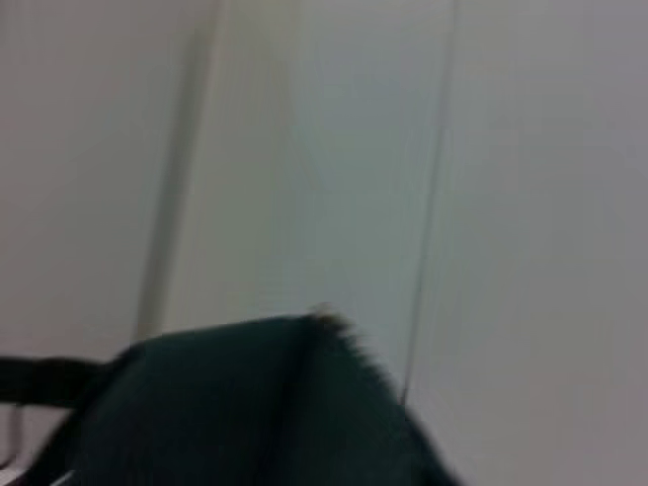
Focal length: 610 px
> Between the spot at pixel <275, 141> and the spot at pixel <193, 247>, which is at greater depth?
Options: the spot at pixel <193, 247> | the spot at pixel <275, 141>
the spot at pixel <193, 247>
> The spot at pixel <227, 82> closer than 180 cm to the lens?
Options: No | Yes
Yes
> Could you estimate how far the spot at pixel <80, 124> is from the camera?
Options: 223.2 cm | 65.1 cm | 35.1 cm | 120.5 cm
120.5 cm
